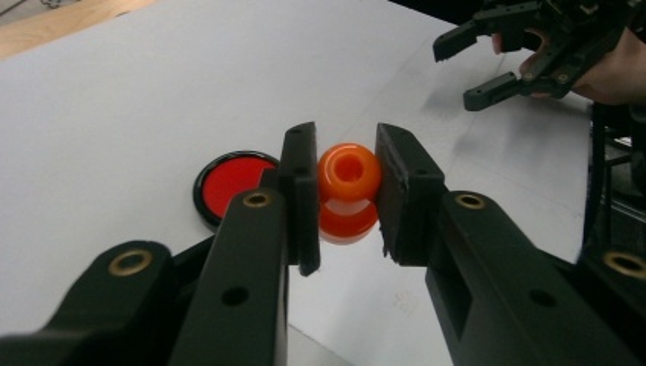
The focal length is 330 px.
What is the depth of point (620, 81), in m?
0.292
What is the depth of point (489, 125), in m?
0.321
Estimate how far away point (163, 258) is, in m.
0.061
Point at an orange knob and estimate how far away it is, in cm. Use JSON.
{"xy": [348, 189], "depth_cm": 10.2}
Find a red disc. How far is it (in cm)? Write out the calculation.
Location: (230, 183)
Edges: (198, 210), (256, 151)
Apparent size = √((256 - 198)² + (210 - 151)²) = 83 px
Actual size ≈ 6.0 cm
Distance from the camera = focal length · actual size / apparent size = 330 · 6.0 / 83 = 23.9 cm
